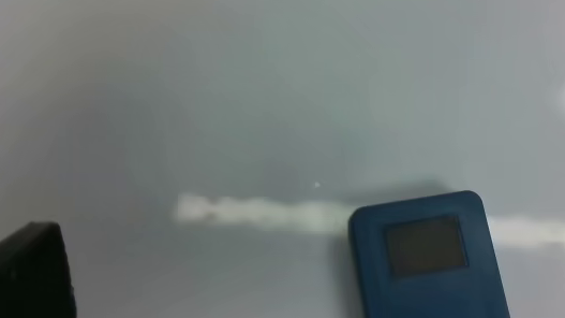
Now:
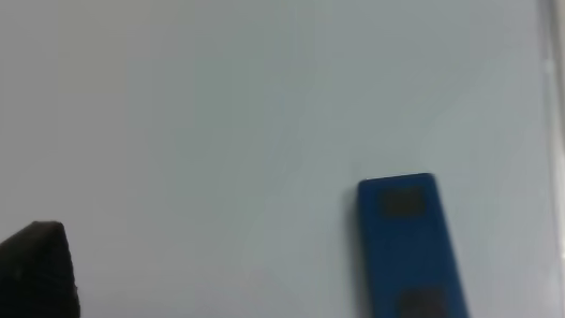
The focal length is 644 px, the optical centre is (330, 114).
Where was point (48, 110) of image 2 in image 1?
out of view
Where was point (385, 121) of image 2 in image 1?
[320, 76]
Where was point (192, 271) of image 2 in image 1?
out of view
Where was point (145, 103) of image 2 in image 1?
out of view
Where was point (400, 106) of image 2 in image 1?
[345, 43]
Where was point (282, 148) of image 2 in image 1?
[141, 138]
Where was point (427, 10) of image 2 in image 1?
out of view
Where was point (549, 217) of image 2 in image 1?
out of view
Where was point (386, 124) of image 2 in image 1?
[322, 80]
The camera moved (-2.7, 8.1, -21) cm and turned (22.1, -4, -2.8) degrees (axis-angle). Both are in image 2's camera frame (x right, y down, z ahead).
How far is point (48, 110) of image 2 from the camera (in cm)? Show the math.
Match in image 1: out of view, so can't triangulate
Estimated depth ≈ 47.6 cm
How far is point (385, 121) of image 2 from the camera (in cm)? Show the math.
Match in image 1: (320, 76)
Lens distortion: small
With the camera's turn undone = (320, 76) rotated by (-22.1, 4, 2.8) degrees = (362, 333)
Parallax in y = 333 − 121 = 212 px
Pixels from centre = 333 − 114 = 219 px
Depth = (focal length × move down − pixels from centre × move ahead) ÷ parallax = (644 × 8.1 − 219 × (-21)) ÷ 212 = (5216.4 − (-4599)) ÷ 212 = 9815.4 ÷ 212 = 46.3 cm
